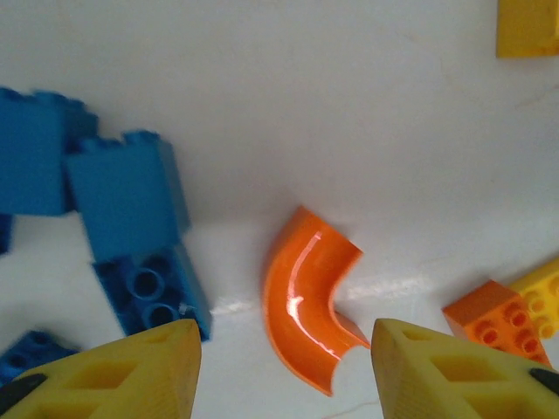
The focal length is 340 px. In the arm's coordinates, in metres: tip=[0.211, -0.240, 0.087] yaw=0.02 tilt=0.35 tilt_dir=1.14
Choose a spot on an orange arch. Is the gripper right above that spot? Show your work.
Orange arch: pixel (306, 305)
Where the gripper would land: (265, 275)
Gap right in the image ≈ 0.019 m
Gap up in the image ≈ -0.016 m
Image right, in the arm's axes = (cos(yaw), sin(yaw)) = (cos(0.02), sin(0.02)) = (1.000, 0.020)
Image up, in the arm's axes = (-sin(yaw), cos(yaw)) = (-0.020, 1.000)
Move = gap right · image right + gap up · image up = 0.019 · (1.000, 0.020) + (-0.016) · (-0.020, 1.000) = (0.019, -0.016) m
New position = tip + move = (0.211, -0.240) + (0.019, -0.016) = (0.230, -0.256) m
Distance to move = √(0.019² + (-0.016)²) = 0.025 m
Lined up (within 0.02 m)? 0.025 ≥ 0.02, so no
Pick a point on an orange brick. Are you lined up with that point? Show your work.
Orange brick: pixel (493, 319)
Where the gripper would land: (265, 275)
Gap right in the image ≈ 0.109 m
Gap up in the image ≈ -0.029 m
Image right, in the arm's axes = (cos(yaw), sin(yaw)) = (cos(0.02), sin(0.02)) = (1.000, 0.020)
Image up, in the arm's axes = (-sin(yaw), cos(yaw)) = (-0.020, 1.000)
Move = gap right · image right + gap up · image up = 0.109 · (1.000, 0.020) + (-0.029) · (-0.020, 1.000) = (0.110, -0.027) m
New position = tip + move = (0.211, -0.240) + (0.110, -0.027) = (0.321, -0.267) m
Distance to move = √(0.110² + (-0.027)²) = 0.113 m
Lined up (within 0.02 m)? 0.113 ≥ 0.02, so no
